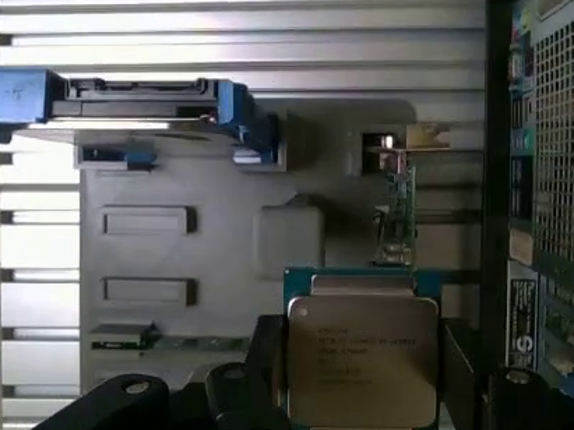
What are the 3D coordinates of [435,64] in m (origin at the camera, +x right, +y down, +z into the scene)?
(0.096, -0.098, 0.348)

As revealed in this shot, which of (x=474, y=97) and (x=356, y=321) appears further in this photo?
(x=474, y=97)

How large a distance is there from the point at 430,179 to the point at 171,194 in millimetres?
169

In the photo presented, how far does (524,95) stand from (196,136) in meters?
0.190

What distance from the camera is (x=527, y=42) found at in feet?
0.977

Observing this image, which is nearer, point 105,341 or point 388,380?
point 388,380

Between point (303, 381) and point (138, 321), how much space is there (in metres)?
0.255

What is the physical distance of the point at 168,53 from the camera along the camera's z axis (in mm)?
364

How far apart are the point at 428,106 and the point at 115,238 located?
0.726ft

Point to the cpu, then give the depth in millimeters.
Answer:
(362, 379), 137 millimeters

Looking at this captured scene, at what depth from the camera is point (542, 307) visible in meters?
0.330

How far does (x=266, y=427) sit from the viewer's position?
8.5cm

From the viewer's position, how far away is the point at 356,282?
14.3 centimetres

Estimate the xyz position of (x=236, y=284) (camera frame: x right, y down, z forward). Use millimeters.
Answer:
(-32, 44, 363)

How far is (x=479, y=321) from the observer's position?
347 mm

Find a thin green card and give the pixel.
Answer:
(394, 217)

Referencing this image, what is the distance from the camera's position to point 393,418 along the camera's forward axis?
0.448 feet

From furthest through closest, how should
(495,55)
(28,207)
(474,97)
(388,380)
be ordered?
1. (28,207)
2. (474,97)
3. (495,55)
4. (388,380)

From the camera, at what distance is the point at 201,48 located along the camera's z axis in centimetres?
36.2
